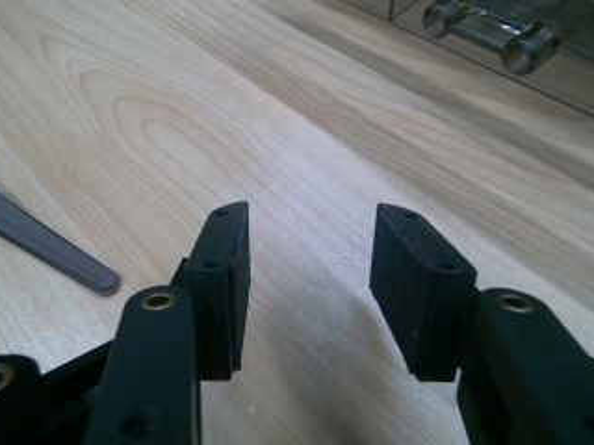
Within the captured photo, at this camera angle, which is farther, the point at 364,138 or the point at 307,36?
the point at 307,36

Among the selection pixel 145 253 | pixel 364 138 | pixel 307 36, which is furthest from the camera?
pixel 307 36

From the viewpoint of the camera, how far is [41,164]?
0.504ft

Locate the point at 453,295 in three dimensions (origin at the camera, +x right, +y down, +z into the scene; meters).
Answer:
(0.027, 0.013, 0.072)

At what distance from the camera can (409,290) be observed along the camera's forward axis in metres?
0.079

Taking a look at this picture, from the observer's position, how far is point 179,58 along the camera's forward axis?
0.614 feet

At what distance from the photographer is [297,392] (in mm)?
106

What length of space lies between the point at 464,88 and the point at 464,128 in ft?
0.078

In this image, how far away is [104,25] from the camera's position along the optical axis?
0.675ft

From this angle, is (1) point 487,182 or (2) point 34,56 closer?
(1) point 487,182

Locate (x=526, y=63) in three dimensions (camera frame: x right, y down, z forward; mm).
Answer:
(58, -41, 105)

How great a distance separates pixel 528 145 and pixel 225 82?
0.405 ft

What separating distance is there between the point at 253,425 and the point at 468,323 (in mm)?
61

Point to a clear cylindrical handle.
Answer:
(496, 34)

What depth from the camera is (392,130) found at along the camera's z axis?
15.6cm

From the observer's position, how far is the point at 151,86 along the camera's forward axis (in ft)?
0.579

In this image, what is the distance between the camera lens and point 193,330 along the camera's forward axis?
0.061m

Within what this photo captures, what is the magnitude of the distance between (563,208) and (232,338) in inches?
4.71
